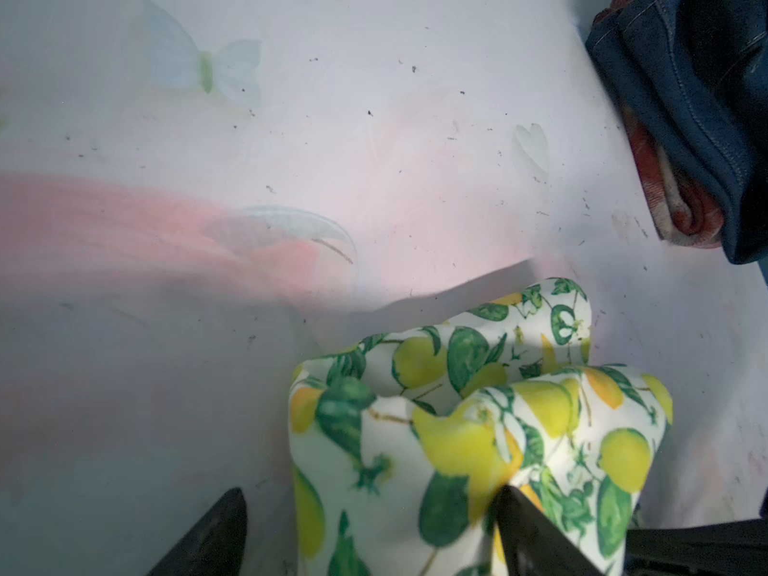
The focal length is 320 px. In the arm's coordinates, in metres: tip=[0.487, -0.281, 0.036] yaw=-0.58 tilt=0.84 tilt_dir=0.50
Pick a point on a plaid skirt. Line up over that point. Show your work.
Plaid skirt: pixel (668, 199)
Spot straight below the gripper: (366, 501)
Offset right in the image ~ 0.290 m
Offset up in the image ~ 0.181 m
Image right, in the arm's axes = (cos(yaw), sin(yaw)) = (cos(-0.58), sin(-0.58)) = (0.836, -0.548)
Image up, in the arm's axes = (-sin(yaw), cos(yaw)) = (0.548, 0.836)
Move = offset right * image right + offset up * image up = 0.290 * (0.836, -0.548) + 0.181 * (0.548, 0.836) = (0.342, -0.008) m
Target = tip + move = (0.487, -0.281) + (0.342, -0.008) = (0.829, -0.289) m
Length of the move = sqrt(0.342**2 + (-0.008)**2) = 0.342 m
Lined up to begin with (within 0.02 m)? 0.342 >= 0.02, so no
